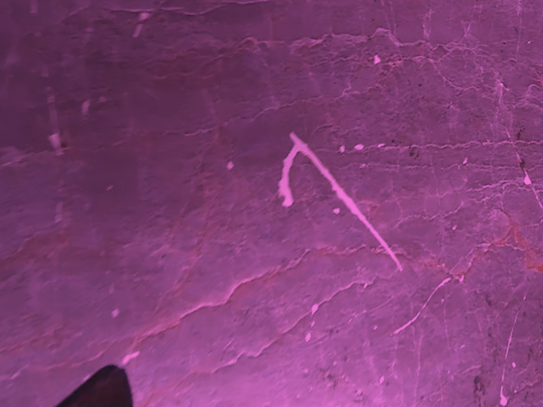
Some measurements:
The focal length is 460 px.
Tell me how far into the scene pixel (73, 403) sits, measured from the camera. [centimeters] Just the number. 9.1
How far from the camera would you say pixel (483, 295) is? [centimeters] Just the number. 20.2
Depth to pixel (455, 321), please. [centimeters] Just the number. 19.9
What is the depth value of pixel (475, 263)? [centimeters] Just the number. 19.9
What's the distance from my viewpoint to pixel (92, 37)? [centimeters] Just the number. 15.6
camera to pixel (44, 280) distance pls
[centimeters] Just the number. 16.1
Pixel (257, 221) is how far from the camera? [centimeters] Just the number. 17.4
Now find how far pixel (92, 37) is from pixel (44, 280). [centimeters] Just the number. 7.2
